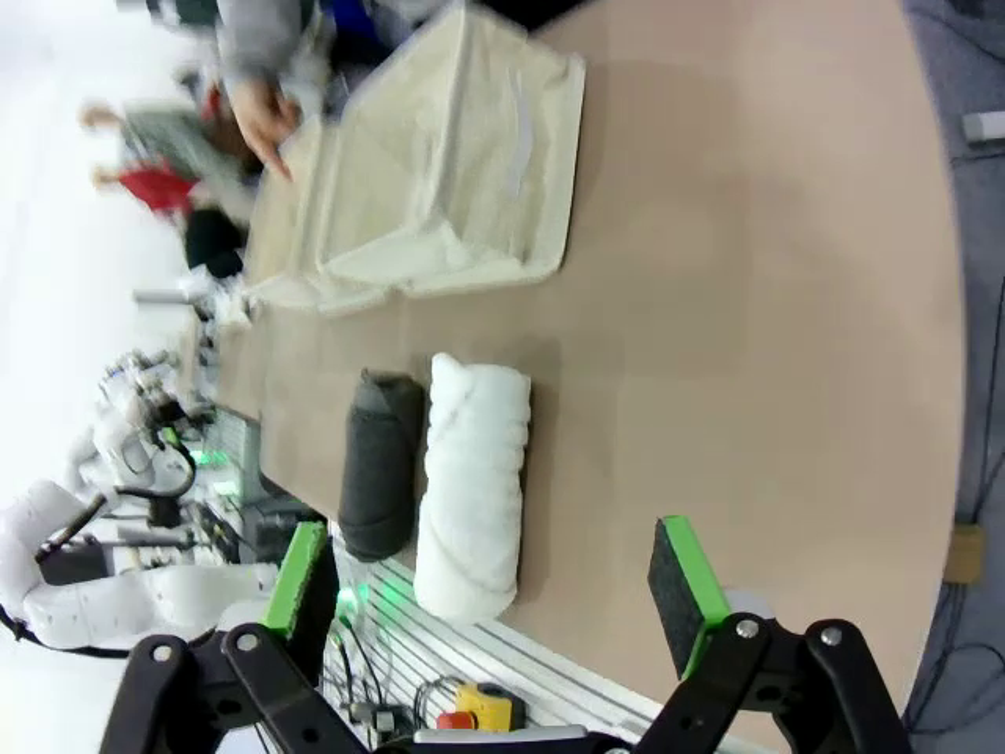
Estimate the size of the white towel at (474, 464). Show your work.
True size: about 20.8 cm
Edge pixels: (462, 621), (483, 364)
Size in pixels = sqrt((483 - 462)^2 + (621 - 364)^2) = 258 px
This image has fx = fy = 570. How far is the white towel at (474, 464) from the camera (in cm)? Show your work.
Distance from the camera = focal length * true size / size in pixels = 570 * 20.8 / 258 = 46.0 cm
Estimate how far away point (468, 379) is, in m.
0.444
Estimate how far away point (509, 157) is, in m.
0.430
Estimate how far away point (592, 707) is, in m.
0.564
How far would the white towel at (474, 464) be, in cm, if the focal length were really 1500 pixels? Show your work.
Distance from the camera = focal length * true size / size in pixels = 1500 * 20.8 / 258 = 120.9 cm
